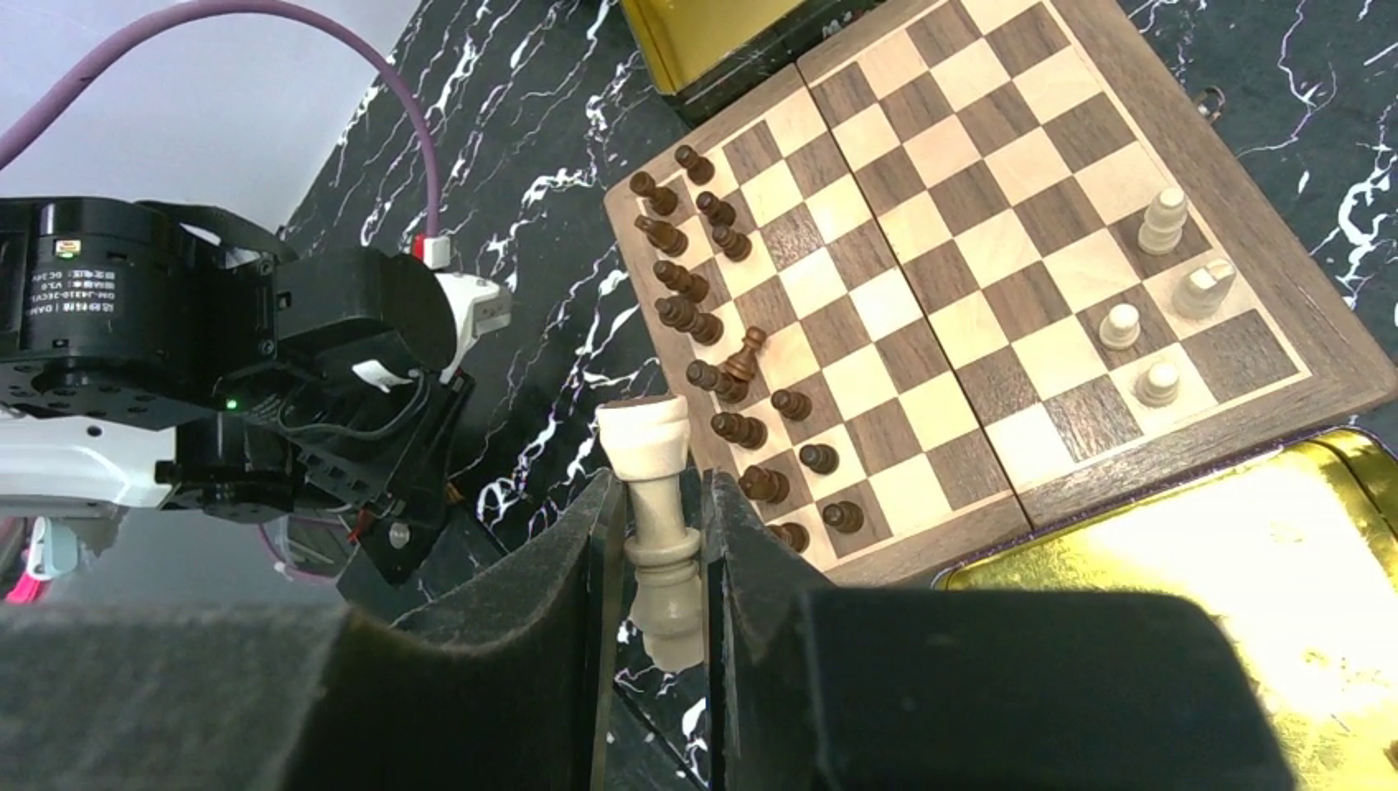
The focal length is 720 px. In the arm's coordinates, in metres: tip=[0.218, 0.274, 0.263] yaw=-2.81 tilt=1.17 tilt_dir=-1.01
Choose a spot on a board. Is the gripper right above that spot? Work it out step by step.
Board: pixel (818, 287)
Going straight down, the gripper lands at: (662, 487)
Offset right in the image ~ -0.032 m (measured parallel to the ground, though from here the point appears right of the landing spot)
Offset up in the image ~ 0.132 m
Image right, in the arm's axes = (cos(yaw), sin(yaw)) = (cos(-2.81), sin(-2.81)) = (-0.946, -0.326)
Image up, in the arm's axes = (-sin(yaw), cos(yaw)) = (0.326, -0.946)
Move = offset right * image right + offset up * image up = -0.032 * (-0.946, -0.326) + 0.132 * (0.326, -0.946) = (0.073, -0.114) m
Target = tip + move = (0.218, 0.274) + (0.073, -0.114) = (0.291, 0.160) m
Length of the move = sqrt(0.073**2 + (-0.114)**2) = 0.135 m
Lined up (within 0.02 m)? 0.135 >= 0.02, so no
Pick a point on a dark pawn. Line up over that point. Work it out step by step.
Dark pawn: pixel (841, 514)
Going straight down, the gripper lands at: (662, 487)
Offset right in the image ~ -0.024 m (measured parallel to the ground, though from here the point appears right of the landing spot)
Offset up in the image ~ 0.010 m (measured parallel to the ground, though from here the point appears below the landing spot)
Image right, in the arm's axes = (cos(yaw), sin(yaw)) = (cos(-2.81), sin(-2.81)) = (-0.946, -0.326)
Image up, in the arm's axes = (-sin(yaw), cos(yaw)) = (0.326, -0.946)
Move = offset right * image right + offset up * image up = -0.024 * (-0.946, -0.326) + 0.010 * (0.326, -0.946) = (0.026, -0.002) m
Target = tip + move = (0.218, 0.274) + (0.026, -0.002) = (0.244, 0.272) m
Length of the move = sqrt(0.026**2 + (-0.002)**2) = 0.026 m
Already lined up (within 0.02 m)? 0.026 >= 0.02, so no
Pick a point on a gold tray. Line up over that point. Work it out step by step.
Gold tray: pixel (1265, 542)
Going straight down, the gripper lands at: (662, 487)
Offset right in the image ~ 0.145 m
Offset up in the image ~ -0.008 m
Image right, in the arm's axes = (cos(yaw), sin(yaw)) = (cos(-2.81), sin(-2.81)) = (-0.946, -0.326)
Image up, in the arm's axes = (-sin(yaw), cos(yaw)) = (0.326, -0.946)
Move = offset right * image right + offset up * image up = 0.145 * (-0.946, -0.326) + (-0.008) * (0.326, -0.946) = (-0.140, -0.040) m
Target = tip + move = (0.218, 0.274) + (-0.140, -0.040) = (0.078, 0.234) m
Length of the move = sqrt((-0.140)**2 + (-0.040)**2) = 0.146 m
Already lined up (within 0.02 m)? 0.146 >= 0.02, so no
